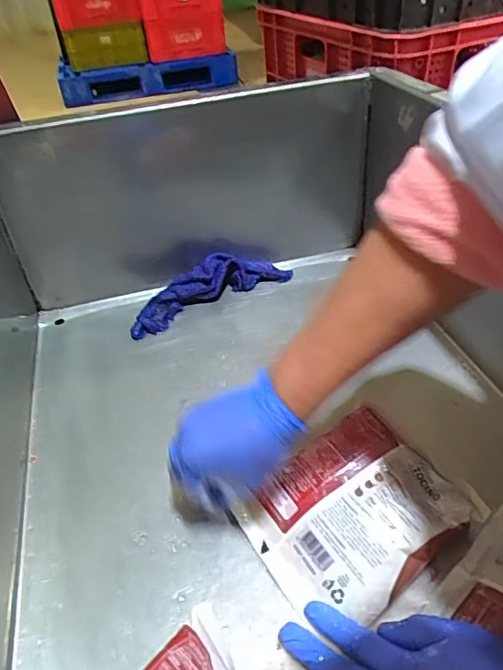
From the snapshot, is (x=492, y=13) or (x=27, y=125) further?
(x=492, y=13)

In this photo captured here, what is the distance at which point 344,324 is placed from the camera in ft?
1.083

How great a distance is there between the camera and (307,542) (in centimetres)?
39.7

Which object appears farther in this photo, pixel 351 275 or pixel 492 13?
pixel 492 13

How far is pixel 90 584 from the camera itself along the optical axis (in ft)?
1.298

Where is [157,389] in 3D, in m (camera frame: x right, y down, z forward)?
(-0.102, 0.060, 0.556)

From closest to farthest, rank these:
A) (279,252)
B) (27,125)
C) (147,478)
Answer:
(147,478) → (27,125) → (279,252)

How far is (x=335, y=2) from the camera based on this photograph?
81.8cm

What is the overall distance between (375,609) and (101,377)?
359 millimetres

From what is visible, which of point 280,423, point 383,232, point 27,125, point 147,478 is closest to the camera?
point 383,232

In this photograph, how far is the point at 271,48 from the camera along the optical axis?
42.05 inches

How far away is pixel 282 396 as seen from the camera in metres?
0.356

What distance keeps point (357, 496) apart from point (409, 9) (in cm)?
69.7

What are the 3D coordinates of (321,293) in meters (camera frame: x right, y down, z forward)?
(0.093, -0.055, 0.677)

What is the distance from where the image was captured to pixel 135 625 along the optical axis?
37.1 cm

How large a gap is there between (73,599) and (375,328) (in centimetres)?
30.1

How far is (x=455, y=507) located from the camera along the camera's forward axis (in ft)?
1.313

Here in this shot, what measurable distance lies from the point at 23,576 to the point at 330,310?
0.312m

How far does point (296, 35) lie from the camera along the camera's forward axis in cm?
95.8

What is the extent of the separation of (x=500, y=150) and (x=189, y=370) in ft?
1.330

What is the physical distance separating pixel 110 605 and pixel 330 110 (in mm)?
559

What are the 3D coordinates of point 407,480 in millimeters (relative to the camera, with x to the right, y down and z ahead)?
(127, 118, 416)

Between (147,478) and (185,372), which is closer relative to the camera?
(147,478)
